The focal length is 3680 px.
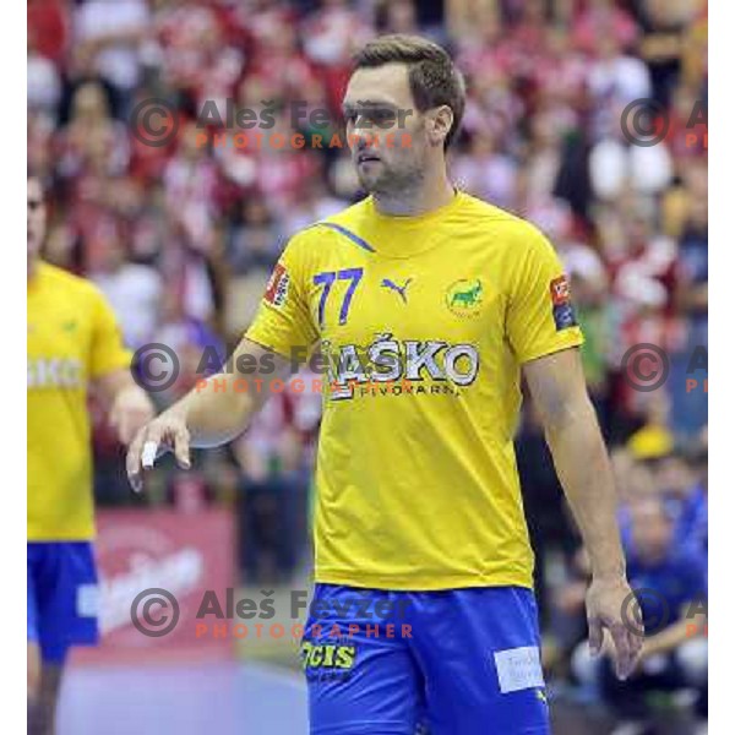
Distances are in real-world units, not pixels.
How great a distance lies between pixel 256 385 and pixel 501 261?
1.05 m

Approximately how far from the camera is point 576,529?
23.6 m

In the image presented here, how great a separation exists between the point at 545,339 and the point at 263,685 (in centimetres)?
1396

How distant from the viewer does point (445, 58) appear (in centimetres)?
1120

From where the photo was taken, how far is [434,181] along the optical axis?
440 inches

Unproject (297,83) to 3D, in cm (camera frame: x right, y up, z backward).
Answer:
(-65, 261, -3381)

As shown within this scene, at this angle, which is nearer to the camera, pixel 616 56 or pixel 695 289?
pixel 695 289

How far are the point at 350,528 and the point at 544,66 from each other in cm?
2452

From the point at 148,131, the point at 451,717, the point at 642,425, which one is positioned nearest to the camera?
the point at 451,717

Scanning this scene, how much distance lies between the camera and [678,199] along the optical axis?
31.0m

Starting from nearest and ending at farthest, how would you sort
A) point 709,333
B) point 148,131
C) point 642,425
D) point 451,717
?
point 451,717, point 709,333, point 642,425, point 148,131

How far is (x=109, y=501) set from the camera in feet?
87.7

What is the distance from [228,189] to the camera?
3200cm

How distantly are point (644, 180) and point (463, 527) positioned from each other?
20997 millimetres

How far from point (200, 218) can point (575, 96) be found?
4366 mm

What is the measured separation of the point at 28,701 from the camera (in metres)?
15.9

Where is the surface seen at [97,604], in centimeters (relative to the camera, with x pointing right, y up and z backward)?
(-121, -106, -1652)

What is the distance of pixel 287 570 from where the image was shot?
26.6 metres

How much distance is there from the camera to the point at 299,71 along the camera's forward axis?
1345 inches

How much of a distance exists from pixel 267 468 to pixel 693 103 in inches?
297

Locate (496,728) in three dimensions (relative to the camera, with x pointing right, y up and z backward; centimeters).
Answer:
(37, -104, -1058)

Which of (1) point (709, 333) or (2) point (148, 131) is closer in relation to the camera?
(1) point (709, 333)

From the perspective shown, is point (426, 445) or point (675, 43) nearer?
point (426, 445)
